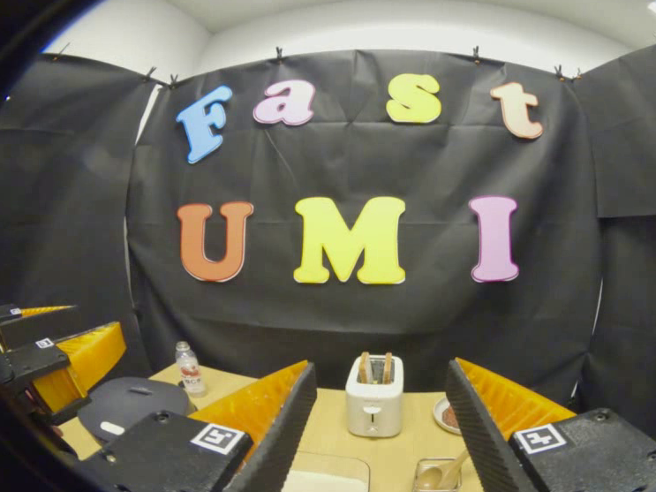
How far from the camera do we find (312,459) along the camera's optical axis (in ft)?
1.49

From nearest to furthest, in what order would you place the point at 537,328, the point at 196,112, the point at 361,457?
the point at 361,457 < the point at 537,328 < the point at 196,112

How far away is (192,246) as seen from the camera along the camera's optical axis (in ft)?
3.26

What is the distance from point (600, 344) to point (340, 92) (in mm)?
1483

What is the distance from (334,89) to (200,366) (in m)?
1.28

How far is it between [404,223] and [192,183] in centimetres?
81.6

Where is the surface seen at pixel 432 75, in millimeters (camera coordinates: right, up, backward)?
(385, 806, -921)

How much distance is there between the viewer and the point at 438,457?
1.375 feet

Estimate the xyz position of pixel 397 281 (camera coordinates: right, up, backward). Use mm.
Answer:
(221, -129, -891)

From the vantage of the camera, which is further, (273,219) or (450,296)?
(273,219)

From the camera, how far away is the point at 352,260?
0.93 meters

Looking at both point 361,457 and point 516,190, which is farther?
point 516,190

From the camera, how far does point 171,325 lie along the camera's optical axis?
1.00 meters

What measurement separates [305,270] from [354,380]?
459mm

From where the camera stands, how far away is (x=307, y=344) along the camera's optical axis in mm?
916

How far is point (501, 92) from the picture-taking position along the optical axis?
2.836ft

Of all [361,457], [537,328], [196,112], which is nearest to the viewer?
[361,457]

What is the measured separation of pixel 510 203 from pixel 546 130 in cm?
44.4

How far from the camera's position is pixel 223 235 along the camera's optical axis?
0.98 metres

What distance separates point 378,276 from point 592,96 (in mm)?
1302

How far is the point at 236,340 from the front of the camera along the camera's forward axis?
0.96 metres

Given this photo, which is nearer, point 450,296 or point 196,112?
point 450,296

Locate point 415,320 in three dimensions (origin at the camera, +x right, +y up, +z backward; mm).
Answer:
(276, -272, -862)
